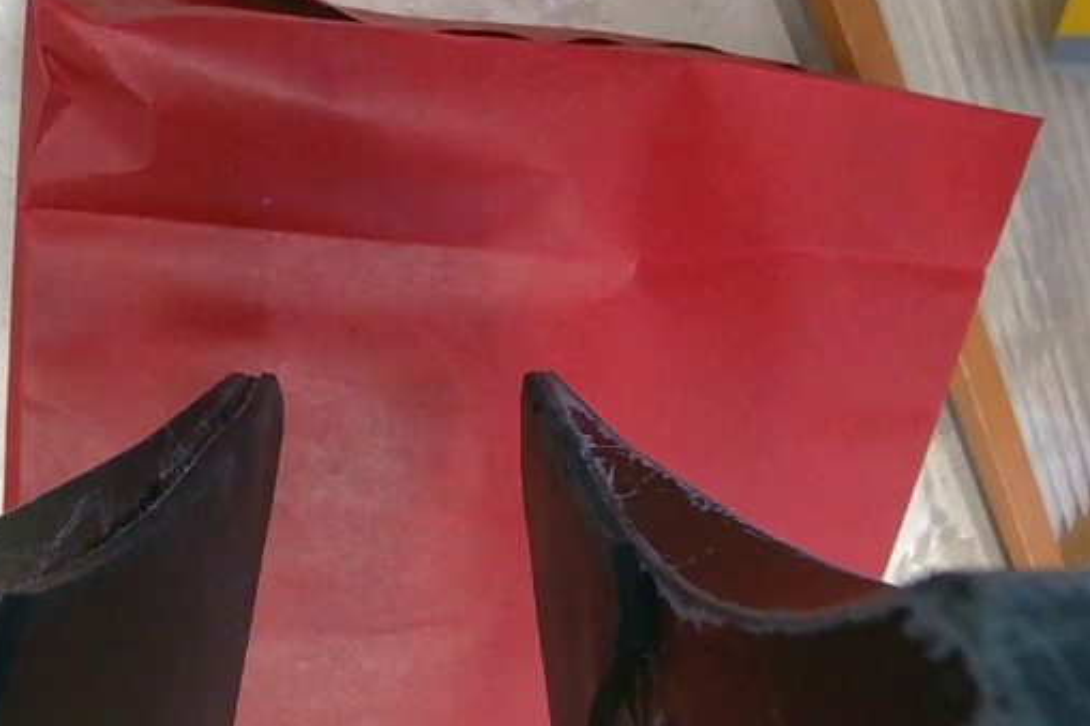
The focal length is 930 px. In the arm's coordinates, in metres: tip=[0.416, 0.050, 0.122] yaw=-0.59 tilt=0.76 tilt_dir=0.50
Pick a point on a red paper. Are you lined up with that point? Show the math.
Red paper: at (382, 208)
Going straight down, the gripper lands at: (307, 309)
Offset right in the picture: about 0.014 m
Offset up in the picture: about 0.022 m
Picture right, in the arm's axes = (cos(yaw), sin(yaw)) = (cos(-0.59), sin(-0.59)) = (0.831, -0.556)
Picture up, in the arm's axes = (-sin(yaw), cos(yaw)) = (0.556, 0.831)
Move = offset right * picture right + offset up * picture up = 0.014 * (0.831, -0.556) + 0.022 * (0.556, 0.831) = (0.024, 0.010) m
Goal = tip + move = (0.416, 0.050) + (0.024, 0.010) = (0.440, 0.060) m
Distance to move = sqrt(0.024^2 + 0.010^2) = 0.026 m
Lined up (within 0.02 m)? 0.026 >= 0.02, so no
